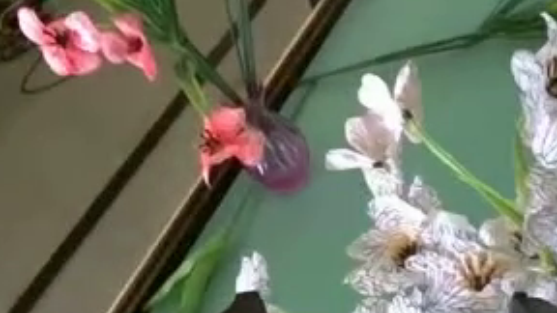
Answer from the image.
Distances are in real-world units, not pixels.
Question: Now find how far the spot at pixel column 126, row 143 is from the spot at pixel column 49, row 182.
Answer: The real-world distance between the spot at pixel column 49, row 182 and the spot at pixel column 126, row 143 is approximately 28cm.

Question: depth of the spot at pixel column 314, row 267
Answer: Looking through the camera, the spot at pixel column 314, row 267 is about 51cm away.

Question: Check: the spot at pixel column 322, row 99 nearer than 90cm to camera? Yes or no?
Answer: Yes

